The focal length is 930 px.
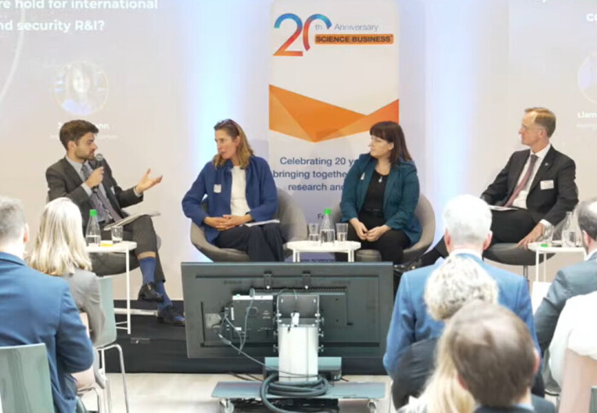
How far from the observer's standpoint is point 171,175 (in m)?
7.91

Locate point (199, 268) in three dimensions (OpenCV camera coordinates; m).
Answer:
(-0.44, 0.27, 4.13)

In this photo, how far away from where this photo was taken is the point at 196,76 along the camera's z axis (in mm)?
7906

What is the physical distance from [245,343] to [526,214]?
3.24 metres

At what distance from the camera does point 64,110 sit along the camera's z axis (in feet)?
25.2

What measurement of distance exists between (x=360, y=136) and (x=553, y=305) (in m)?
3.97

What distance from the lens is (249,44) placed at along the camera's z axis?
791 centimetres

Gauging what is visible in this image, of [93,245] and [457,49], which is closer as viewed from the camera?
[93,245]

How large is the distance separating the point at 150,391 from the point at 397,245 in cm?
213

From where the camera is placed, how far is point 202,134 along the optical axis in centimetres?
793

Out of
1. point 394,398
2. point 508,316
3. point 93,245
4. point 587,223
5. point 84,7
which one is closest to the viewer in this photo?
point 508,316

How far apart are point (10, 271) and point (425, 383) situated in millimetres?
1421

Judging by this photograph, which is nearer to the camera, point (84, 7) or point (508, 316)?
point (508, 316)

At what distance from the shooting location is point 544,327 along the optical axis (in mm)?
3561

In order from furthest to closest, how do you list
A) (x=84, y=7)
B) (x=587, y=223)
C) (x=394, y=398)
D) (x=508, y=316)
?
(x=84, y=7), (x=587, y=223), (x=394, y=398), (x=508, y=316)

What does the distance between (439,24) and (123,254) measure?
328 cm

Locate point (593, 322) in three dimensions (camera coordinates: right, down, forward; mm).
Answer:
(991, 392, 3133)

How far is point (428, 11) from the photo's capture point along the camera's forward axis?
7824 mm

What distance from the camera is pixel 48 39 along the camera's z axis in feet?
25.2

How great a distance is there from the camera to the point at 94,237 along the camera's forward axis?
6516 mm

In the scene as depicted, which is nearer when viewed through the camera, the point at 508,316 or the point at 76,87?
the point at 508,316

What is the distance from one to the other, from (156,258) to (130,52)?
1.87m

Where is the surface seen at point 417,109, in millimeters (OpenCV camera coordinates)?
(1005, -818, 7871)
